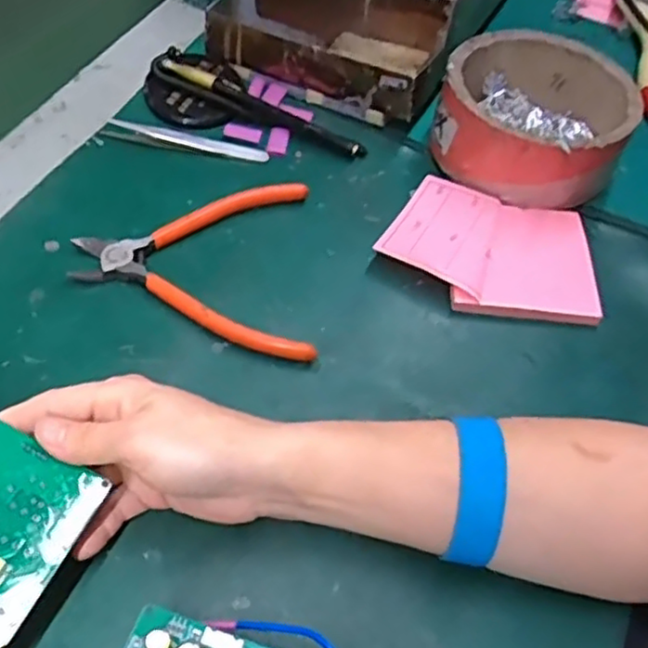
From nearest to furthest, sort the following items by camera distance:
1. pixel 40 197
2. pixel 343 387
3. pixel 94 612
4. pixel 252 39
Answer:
pixel 94 612
pixel 343 387
pixel 40 197
pixel 252 39

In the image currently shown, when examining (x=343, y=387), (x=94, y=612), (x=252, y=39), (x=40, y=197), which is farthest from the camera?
(x=252, y=39)

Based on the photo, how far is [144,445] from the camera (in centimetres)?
26.3

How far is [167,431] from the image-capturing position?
0.26 metres

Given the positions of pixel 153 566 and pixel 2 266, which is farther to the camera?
pixel 2 266

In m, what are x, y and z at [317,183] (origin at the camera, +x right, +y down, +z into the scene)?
(-0.004, -0.091, 0.462)

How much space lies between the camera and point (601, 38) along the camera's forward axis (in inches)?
24.46

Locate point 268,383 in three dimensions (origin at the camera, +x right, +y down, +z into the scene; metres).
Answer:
(-0.030, 0.033, 0.368)

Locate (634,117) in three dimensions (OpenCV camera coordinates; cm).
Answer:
(18.9, -12.4, 44.2)

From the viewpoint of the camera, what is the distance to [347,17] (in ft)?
1.65

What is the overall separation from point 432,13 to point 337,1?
2.64 inches

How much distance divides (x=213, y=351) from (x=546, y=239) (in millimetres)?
215

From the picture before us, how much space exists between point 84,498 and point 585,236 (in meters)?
0.33

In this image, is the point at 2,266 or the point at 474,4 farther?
the point at 474,4

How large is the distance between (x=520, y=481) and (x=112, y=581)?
0.18 metres

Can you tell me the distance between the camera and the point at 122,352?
36.6cm

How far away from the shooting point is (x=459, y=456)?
0.28 m

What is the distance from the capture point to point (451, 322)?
40.3 cm

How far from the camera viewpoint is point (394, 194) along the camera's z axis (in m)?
0.47

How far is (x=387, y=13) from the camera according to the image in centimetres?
48.8

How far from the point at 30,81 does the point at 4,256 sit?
24.0 centimetres

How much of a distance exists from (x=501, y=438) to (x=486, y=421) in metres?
0.01

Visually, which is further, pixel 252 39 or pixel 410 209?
pixel 252 39
